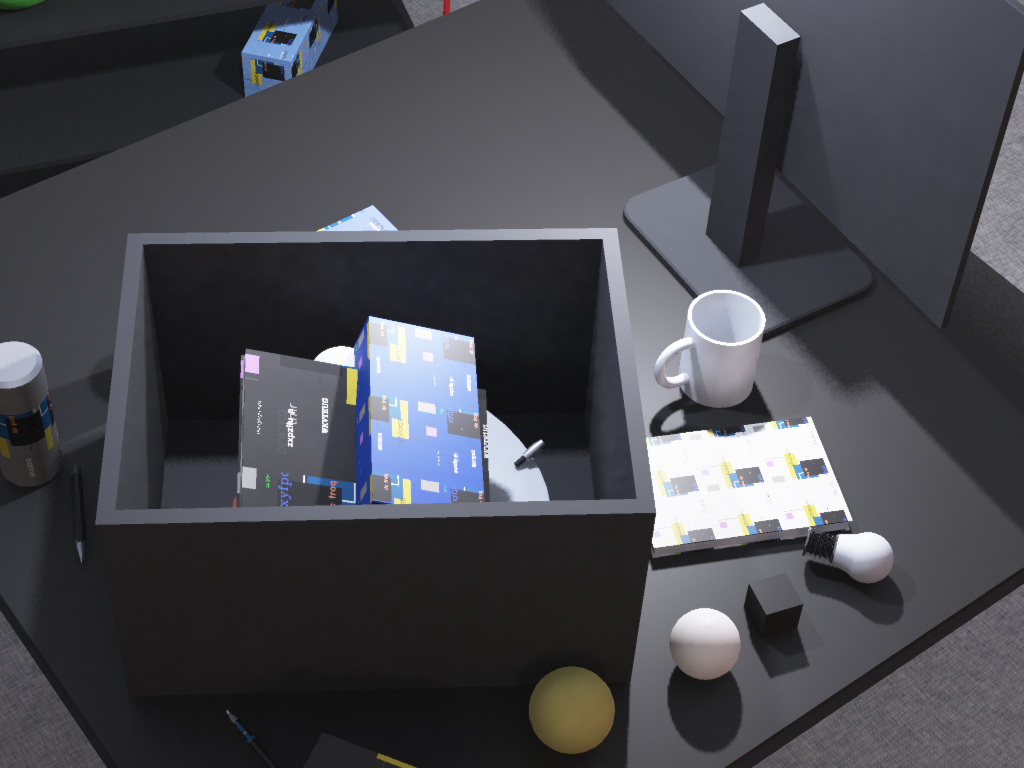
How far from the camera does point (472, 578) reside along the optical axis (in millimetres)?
1420

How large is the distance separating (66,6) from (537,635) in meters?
1.156

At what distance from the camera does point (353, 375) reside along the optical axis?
4.916 feet

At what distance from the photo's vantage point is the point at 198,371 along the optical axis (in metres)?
1.655

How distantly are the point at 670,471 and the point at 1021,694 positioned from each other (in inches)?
34.96

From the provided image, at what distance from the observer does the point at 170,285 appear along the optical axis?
1.576 m

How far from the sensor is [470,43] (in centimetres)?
208.8

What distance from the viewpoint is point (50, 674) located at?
5.007 feet

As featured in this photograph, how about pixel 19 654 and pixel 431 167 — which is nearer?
pixel 431 167

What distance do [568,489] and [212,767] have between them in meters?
0.398

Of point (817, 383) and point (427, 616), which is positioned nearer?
point (427, 616)

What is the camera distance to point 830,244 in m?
1.879

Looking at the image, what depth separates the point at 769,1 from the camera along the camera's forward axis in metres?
1.685

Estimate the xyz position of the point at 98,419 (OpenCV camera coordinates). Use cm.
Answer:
(-37.0, 3.2, 170.2)

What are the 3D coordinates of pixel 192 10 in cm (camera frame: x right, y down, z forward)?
(-38.1, -44.5, 227.0)

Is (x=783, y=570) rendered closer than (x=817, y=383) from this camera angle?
Yes

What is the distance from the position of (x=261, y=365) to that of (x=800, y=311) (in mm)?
586
